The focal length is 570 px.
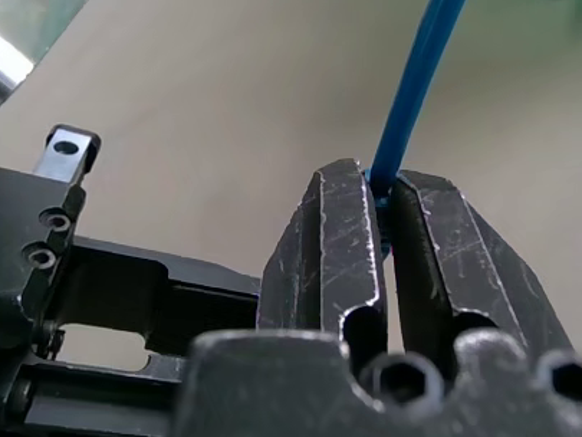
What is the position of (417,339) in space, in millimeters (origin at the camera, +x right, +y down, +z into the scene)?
(16, 16, 74)

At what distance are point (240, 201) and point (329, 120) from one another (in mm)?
41

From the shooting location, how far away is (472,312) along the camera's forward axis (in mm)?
64

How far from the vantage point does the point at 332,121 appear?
192mm

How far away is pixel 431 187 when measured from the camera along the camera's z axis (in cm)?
8.7

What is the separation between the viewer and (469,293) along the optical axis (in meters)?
0.067

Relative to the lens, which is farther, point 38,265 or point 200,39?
point 200,39

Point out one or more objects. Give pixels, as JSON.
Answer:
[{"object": "blue cable", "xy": [450, 15]}]

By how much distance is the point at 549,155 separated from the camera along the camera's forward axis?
15.7cm

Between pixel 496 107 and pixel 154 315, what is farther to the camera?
pixel 496 107

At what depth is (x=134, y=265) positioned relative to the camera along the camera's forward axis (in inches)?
4.95

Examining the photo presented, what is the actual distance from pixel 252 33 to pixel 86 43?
87 mm

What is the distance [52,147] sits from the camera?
12.6 cm

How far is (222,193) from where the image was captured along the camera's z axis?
194 mm

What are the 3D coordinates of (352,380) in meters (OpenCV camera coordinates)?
(0.006, 0.015, 0.052)

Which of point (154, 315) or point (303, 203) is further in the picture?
point (154, 315)

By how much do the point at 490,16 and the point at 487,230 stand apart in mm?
139

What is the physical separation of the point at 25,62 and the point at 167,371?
0.063 m
